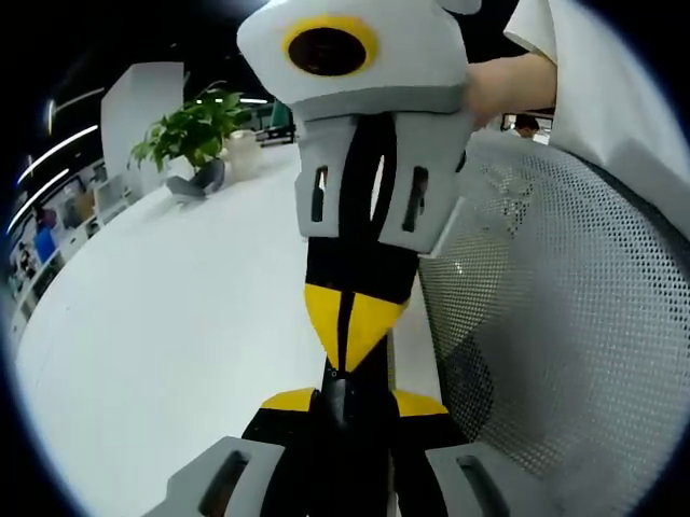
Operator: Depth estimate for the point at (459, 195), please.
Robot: 8.3cm.
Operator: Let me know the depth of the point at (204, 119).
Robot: 36.5cm.
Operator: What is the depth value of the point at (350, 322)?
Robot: 11.0cm.
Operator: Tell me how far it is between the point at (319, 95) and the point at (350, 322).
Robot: 10.5cm.
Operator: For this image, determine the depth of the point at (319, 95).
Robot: 7.1cm.
